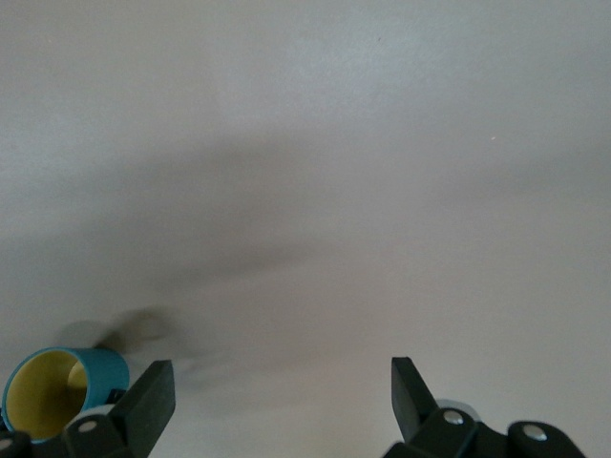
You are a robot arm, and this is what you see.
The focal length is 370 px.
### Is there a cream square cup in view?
no

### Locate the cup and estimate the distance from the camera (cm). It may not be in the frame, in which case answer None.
<58, 391>, 42 cm

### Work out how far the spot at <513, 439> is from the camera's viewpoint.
The scene depth at the spot at <513, 439> is 10 cm.

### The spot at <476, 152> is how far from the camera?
Seen from the camera, the spot at <476, 152> lies at a depth of 38 cm.

